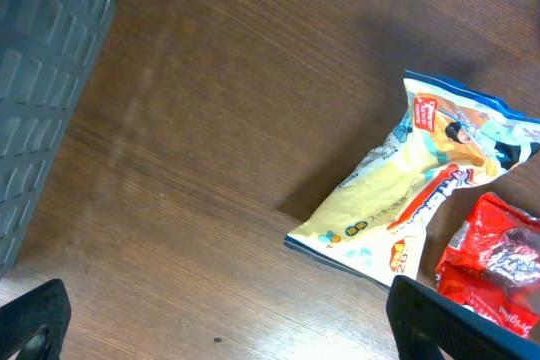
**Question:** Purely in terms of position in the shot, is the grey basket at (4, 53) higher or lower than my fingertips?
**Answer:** In the shot, the grey basket at (4, 53) appears higher than the fingertips.

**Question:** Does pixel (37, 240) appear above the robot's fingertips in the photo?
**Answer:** Yes.

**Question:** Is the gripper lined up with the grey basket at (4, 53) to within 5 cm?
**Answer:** No

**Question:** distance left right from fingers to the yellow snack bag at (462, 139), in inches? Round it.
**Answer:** Roughly 7 in to the right for the yellow snack bag at (462, 139).

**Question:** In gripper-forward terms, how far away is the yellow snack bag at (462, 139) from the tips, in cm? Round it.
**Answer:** Roughly 15 cm ahead of the tips.

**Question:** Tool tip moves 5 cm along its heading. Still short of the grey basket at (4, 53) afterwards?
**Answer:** Yes

